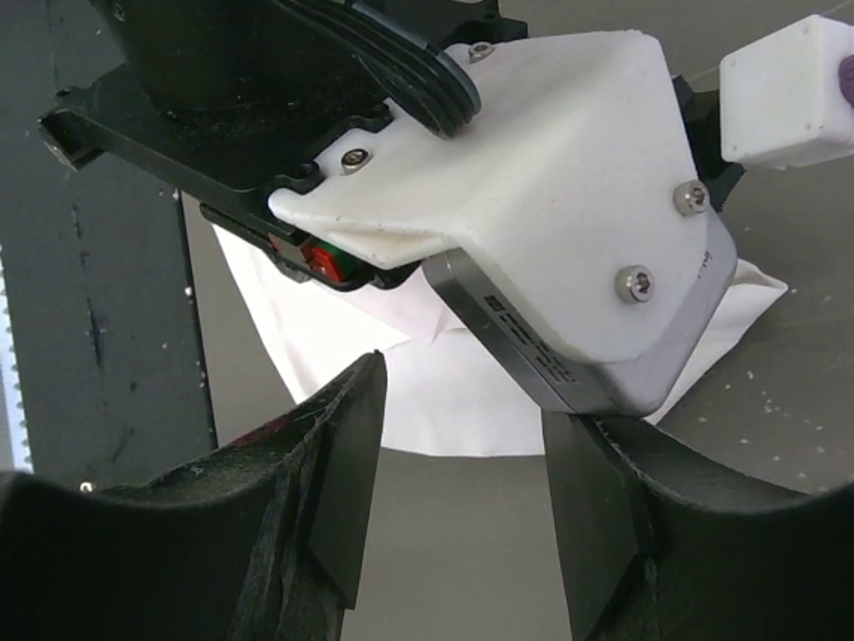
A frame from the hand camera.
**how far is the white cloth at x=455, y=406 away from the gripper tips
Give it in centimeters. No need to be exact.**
15

